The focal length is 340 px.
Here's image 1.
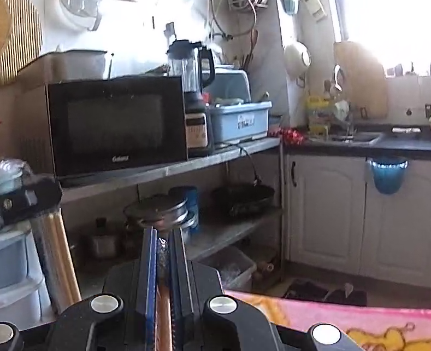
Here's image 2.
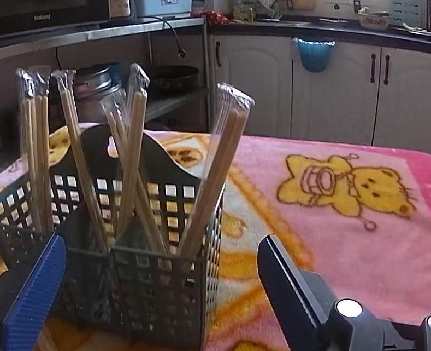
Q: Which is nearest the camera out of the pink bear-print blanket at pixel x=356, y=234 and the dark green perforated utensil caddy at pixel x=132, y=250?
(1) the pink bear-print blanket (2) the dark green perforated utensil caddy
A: (2) the dark green perforated utensil caddy
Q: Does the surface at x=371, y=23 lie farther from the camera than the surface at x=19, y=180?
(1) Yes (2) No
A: (1) Yes
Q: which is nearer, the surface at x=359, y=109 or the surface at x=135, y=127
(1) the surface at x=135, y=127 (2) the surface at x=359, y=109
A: (1) the surface at x=135, y=127
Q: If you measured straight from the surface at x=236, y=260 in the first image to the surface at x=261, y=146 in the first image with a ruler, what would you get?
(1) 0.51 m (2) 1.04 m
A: (1) 0.51 m
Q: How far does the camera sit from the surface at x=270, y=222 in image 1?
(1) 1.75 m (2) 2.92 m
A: (1) 1.75 m
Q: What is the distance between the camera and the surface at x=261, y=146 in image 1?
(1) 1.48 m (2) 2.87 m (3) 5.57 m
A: (1) 1.48 m
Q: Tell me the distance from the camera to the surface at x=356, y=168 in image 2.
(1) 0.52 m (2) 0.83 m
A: (1) 0.52 m
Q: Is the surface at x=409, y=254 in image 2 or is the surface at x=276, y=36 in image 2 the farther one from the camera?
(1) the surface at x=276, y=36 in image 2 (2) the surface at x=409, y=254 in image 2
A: (1) the surface at x=276, y=36 in image 2
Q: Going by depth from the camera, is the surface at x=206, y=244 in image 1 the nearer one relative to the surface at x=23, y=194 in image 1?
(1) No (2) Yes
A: (1) No
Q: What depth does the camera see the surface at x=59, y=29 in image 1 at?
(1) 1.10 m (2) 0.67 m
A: (1) 1.10 m
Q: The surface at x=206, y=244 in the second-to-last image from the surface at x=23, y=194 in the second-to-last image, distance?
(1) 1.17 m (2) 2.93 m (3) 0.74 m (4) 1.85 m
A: (1) 1.17 m
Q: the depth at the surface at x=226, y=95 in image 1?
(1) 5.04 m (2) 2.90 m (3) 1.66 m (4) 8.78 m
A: (3) 1.66 m
